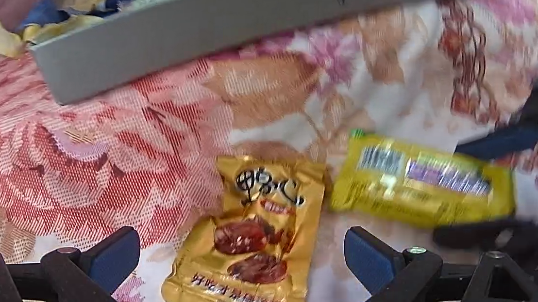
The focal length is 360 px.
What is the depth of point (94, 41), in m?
0.157
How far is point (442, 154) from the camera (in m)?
0.191
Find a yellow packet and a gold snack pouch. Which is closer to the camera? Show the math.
Yellow packet: at (426, 187), depth ≈ 18.1 cm
Gold snack pouch: at (239, 271), depth ≈ 15.9 cm
Compare the depths: 15.9 < 18.1
Closer: gold snack pouch
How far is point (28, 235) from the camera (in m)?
0.167
